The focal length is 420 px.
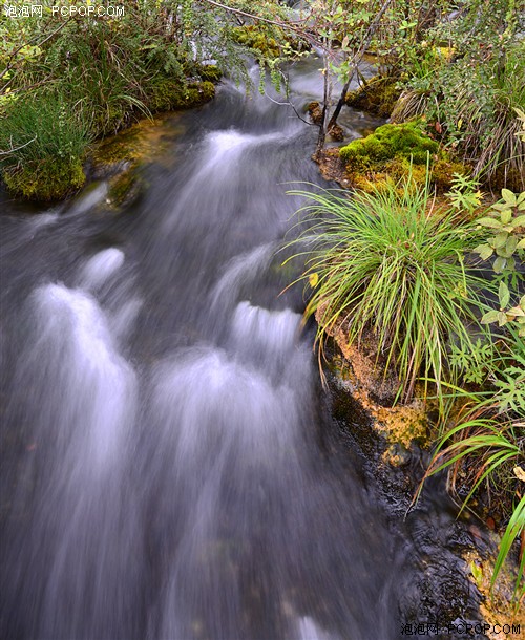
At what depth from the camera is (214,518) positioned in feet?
7.77

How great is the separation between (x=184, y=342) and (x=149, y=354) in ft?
0.86

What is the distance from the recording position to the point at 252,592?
2.09m

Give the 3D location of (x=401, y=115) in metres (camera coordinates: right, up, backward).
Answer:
(1.51, 2.22, -4.57)

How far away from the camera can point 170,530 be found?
7.64 ft

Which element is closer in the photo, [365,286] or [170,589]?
[170,589]

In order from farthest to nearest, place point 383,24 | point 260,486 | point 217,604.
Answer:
1. point 383,24
2. point 260,486
3. point 217,604

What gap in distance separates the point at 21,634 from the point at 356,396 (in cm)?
210

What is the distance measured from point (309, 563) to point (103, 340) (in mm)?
2074

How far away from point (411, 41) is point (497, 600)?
5.10 m

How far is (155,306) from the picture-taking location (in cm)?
337

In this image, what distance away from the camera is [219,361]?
3.03 meters

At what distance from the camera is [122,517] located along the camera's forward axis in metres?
2.39

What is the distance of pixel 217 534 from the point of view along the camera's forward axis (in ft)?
7.55

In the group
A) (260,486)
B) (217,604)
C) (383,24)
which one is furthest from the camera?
(383,24)

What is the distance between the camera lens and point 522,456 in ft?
6.75

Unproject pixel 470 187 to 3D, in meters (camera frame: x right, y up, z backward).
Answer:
(1.27, 0.81, -2.56)

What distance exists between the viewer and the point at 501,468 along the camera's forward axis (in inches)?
82.9

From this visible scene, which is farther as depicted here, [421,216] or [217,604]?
[421,216]

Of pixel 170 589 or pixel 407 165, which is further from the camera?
pixel 407 165

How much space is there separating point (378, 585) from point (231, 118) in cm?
520

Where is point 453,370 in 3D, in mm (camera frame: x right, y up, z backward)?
(1077, -288, -2373)

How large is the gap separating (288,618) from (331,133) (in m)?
4.46
